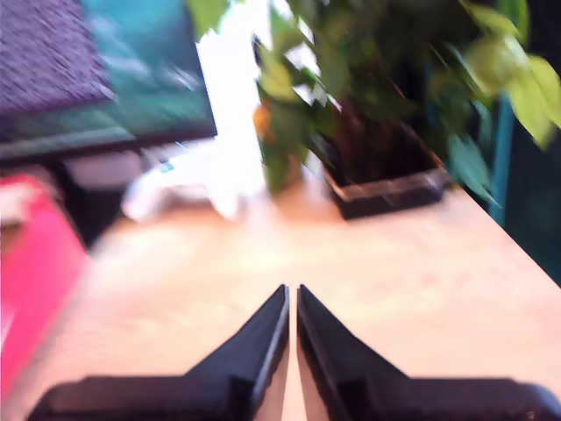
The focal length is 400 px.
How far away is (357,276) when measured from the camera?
376 mm

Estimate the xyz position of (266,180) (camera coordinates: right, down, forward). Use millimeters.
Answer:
(-25, -40, 526)

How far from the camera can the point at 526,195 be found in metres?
0.62

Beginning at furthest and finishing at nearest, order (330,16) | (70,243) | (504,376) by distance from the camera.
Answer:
(70,243), (330,16), (504,376)

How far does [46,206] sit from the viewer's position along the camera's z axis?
406 mm

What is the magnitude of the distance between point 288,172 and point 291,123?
11.8 cm

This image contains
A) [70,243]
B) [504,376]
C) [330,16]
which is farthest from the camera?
[70,243]

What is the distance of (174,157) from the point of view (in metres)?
0.57

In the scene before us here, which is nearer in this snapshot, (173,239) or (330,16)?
(330,16)

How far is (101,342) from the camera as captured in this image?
35.9cm

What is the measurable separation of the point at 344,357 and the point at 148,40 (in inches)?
15.35

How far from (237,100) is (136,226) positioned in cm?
21.5

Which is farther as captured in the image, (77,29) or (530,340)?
(77,29)

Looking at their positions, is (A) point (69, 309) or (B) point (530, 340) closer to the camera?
(B) point (530, 340)

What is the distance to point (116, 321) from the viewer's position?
0.38 m

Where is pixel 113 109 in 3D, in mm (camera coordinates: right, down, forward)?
(-182, -107, 423)

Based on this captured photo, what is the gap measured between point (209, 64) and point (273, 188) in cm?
18.5

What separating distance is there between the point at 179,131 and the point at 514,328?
0.36 meters

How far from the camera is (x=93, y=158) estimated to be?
45.4cm

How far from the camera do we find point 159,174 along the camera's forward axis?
540 mm

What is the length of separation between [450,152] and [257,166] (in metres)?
0.29

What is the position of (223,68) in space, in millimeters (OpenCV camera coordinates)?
(-80, -180, 508)

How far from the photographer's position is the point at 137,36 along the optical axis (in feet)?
1.27
